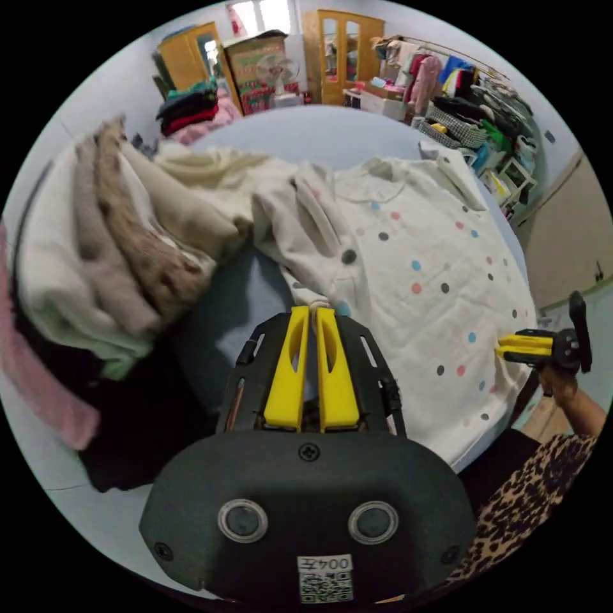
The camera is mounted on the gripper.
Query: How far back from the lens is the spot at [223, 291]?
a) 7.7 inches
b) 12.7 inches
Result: b)
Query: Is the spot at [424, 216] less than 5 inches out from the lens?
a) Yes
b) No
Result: b)
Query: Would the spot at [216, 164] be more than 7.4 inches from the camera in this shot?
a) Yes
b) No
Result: a)
